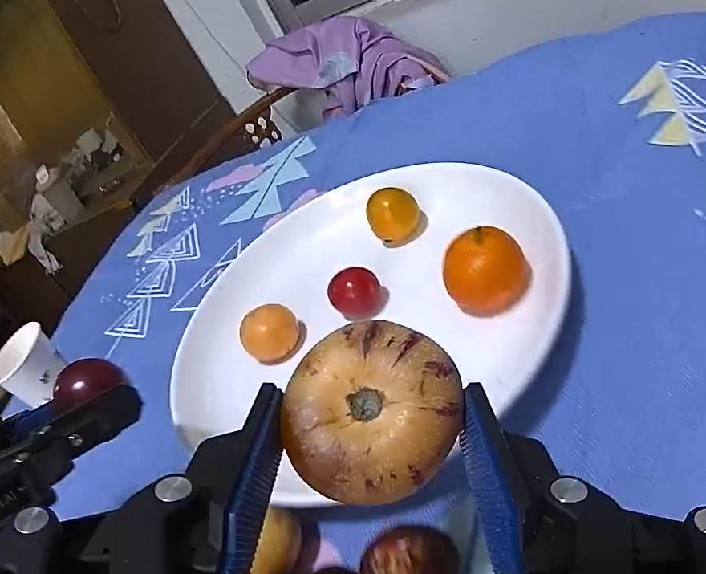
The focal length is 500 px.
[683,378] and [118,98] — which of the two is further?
[118,98]

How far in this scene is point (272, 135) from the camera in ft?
3.997

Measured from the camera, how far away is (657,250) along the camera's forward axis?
0.247 metres

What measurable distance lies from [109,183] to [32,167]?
1.468 feet

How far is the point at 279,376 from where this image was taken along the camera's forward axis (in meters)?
0.310

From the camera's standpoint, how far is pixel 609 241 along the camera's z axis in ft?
0.882

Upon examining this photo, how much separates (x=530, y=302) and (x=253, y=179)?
40.5cm

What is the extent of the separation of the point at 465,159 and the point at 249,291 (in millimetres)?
207

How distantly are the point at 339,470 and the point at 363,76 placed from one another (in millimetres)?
1029

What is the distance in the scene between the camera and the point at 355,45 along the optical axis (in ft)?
3.268

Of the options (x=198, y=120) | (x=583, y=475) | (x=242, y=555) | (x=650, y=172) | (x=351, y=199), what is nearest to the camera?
(x=242, y=555)

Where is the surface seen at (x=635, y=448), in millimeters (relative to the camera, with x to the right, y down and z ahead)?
(123, 72, 183)

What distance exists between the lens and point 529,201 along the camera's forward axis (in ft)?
0.913

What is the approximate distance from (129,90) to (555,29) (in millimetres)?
1142

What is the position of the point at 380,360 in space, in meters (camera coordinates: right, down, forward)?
(0.006, 0.017, 0.116)

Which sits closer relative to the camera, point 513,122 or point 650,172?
point 650,172

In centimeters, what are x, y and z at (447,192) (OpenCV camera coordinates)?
(6.7, -6.7, 34.1)

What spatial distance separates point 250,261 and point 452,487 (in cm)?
24.0

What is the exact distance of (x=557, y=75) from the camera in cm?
42.7

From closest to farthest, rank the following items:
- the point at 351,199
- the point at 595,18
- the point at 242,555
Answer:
the point at 242,555 → the point at 351,199 → the point at 595,18

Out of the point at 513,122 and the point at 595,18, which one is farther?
the point at 595,18

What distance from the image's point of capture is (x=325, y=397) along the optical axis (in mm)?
116

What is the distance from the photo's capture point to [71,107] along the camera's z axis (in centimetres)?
117.4
